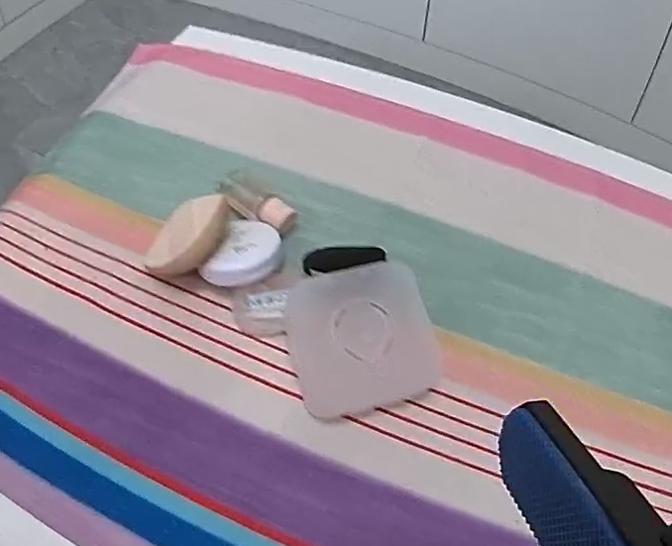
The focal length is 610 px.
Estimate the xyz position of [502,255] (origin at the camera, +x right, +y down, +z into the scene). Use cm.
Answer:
(12.0, -1.1, 42.8)

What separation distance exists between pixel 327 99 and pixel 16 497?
1.290 ft

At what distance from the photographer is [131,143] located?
46.7 cm

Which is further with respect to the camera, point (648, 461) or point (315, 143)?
point (315, 143)

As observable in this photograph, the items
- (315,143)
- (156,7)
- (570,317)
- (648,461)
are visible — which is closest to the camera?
(648,461)

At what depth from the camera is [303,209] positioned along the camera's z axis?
1.440 ft

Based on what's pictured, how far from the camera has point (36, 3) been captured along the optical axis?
126.9 cm

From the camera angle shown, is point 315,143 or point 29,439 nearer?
point 29,439

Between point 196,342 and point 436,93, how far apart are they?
31.1 centimetres

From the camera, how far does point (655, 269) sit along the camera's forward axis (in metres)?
0.43

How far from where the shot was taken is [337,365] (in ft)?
1.11

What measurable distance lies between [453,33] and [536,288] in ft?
2.96

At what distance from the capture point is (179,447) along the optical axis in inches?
13.03

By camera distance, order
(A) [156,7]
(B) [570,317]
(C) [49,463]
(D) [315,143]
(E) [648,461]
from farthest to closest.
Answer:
(A) [156,7], (D) [315,143], (B) [570,317], (E) [648,461], (C) [49,463]

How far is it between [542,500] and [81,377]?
319mm

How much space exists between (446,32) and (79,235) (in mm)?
981

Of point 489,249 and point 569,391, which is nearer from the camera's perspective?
point 569,391

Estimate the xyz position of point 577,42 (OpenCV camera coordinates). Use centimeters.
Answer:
(47.2, -42.2, 103.8)

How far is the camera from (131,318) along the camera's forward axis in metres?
0.38

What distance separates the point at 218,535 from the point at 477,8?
1.08m

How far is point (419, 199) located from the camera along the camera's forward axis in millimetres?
452

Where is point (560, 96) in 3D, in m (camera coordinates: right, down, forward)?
(0.465, -0.344, 1.146)

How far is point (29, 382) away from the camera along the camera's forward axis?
34.2 cm
